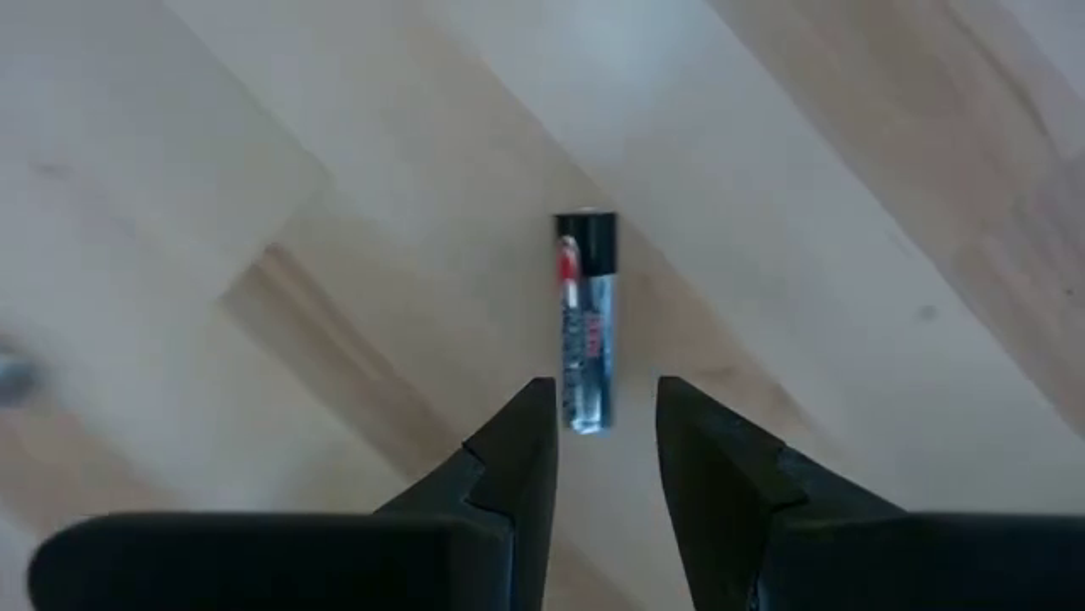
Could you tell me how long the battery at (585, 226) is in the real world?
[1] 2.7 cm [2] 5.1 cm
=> 2
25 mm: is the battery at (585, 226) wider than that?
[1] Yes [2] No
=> 2
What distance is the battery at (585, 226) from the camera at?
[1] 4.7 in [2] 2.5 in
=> 1
